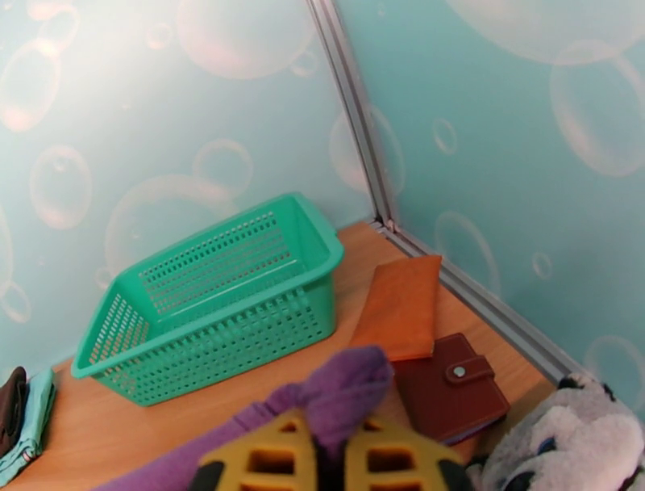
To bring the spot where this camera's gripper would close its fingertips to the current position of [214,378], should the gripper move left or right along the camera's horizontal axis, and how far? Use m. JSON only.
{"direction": "left", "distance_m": 0.133}

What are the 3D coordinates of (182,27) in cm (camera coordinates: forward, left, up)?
(41.4, 24.4, 37.2)

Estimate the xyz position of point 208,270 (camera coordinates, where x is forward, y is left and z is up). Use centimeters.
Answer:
(51.5, 19.5, -2.6)

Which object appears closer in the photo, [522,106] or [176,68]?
[522,106]

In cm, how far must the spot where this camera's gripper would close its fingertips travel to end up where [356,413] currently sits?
1.4

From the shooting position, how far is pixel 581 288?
250 mm

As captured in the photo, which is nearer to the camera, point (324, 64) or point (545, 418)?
point (545, 418)

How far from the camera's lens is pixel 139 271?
0.485 metres

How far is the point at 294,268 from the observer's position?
525 mm

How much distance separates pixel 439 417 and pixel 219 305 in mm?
374

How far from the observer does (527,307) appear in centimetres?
34.5

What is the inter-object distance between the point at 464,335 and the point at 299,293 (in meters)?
0.161

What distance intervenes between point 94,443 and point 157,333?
22.2 centimetres

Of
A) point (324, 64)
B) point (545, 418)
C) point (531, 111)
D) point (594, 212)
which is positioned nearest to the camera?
point (545, 418)

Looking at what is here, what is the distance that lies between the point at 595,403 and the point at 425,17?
1.274 ft

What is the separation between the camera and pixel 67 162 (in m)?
0.431

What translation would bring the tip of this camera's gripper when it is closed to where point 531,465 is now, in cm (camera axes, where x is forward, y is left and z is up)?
(2.4, -9.4, -5.2)

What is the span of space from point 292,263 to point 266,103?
26.7cm

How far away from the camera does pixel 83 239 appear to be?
49.0 centimetres

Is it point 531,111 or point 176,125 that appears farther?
point 176,125

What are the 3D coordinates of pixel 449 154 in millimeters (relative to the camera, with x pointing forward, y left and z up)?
(389, -146, 123)

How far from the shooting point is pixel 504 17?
202 millimetres

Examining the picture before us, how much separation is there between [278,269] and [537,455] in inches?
18.03

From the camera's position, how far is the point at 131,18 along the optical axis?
0.373 metres

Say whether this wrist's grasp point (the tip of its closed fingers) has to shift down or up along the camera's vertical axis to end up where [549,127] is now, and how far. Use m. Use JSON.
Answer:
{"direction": "up", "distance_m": 0.155}

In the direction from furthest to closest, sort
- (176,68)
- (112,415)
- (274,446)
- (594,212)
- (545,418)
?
(176,68) → (112,415) → (594,212) → (545,418) → (274,446)

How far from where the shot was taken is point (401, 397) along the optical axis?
0.893 feet
